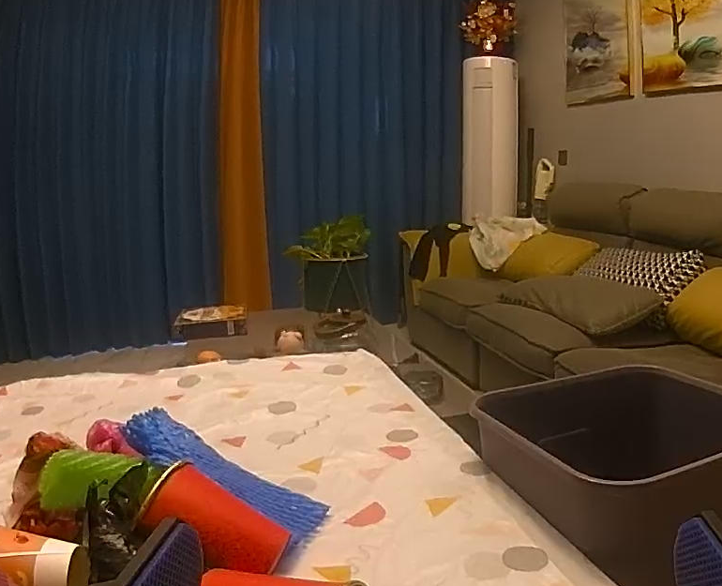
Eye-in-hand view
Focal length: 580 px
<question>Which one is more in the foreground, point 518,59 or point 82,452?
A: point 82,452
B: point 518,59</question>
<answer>A</answer>
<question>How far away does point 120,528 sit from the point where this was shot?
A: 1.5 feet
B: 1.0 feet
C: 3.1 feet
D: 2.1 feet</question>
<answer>B</answer>
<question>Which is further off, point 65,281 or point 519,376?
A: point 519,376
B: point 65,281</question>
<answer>B</answer>
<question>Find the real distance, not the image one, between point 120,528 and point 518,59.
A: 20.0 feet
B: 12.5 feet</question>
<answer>B</answer>
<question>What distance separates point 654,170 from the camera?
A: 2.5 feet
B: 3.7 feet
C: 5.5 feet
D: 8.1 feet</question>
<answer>D</answer>
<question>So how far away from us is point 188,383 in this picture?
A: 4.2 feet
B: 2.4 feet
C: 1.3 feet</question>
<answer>B</answer>
